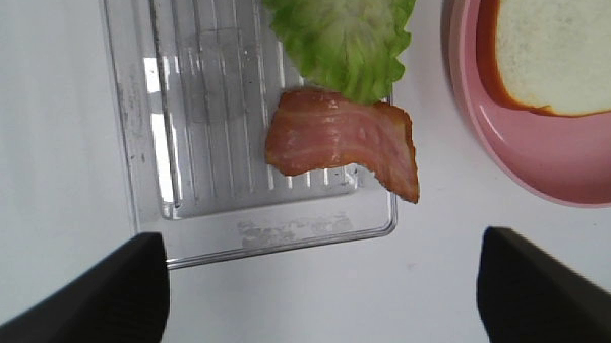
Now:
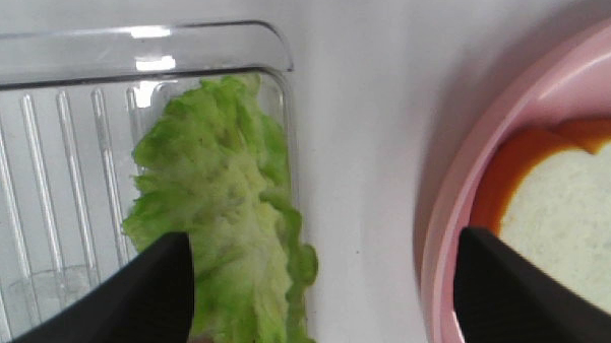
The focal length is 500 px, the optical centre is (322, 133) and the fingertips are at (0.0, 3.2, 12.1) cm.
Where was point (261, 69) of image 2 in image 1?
out of view
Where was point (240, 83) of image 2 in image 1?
out of view
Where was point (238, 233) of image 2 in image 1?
out of view
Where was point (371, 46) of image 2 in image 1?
out of view
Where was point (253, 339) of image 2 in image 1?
[343, 73]
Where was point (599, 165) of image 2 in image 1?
out of view
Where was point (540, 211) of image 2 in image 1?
out of view
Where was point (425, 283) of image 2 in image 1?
[452, 51]
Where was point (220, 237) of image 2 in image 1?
[322, 6]
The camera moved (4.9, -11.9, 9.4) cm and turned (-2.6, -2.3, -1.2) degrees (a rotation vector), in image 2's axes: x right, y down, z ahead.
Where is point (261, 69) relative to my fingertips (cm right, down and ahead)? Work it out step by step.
Match in image 1: out of view, so can't triangulate
Estimated depth ~ 17.7 cm
Right of the camera = (x - centre x) * depth / focal length = (261 - 322) * 17.7 / 500 = -2.2 cm
Down from the camera = (y - centre y) * depth / focal length = (69 - 133) * 17.7 / 500 = -2.3 cm
Offset = (right, down, depth) - fingertips = (-2.2, -2.3, 17.7) - (0.0, 3.2, 12.1) = (-2.2, -5.5, 5.6) cm
Between the fingers? no
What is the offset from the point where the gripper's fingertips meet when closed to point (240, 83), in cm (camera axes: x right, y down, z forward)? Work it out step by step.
Match in image 1: out of view, so can't triangulate
Estimated depth ~ 13.2 cm
Right of the camera = (x - centre x) * depth / focal length = (240 - 322) * 13.2 / 500 = -2.2 cm
Down from the camera = (y - centre y) * depth / focal length = (83 - 133) * 13.2 / 500 = -1.3 cm
Offset = (right, down, depth) - fingertips = (-2.2, -1.3, 13.2) - (0.0, 3.2, 12.1) = (-2.2, -4.5, 1.1) cm
Between the fingers? no
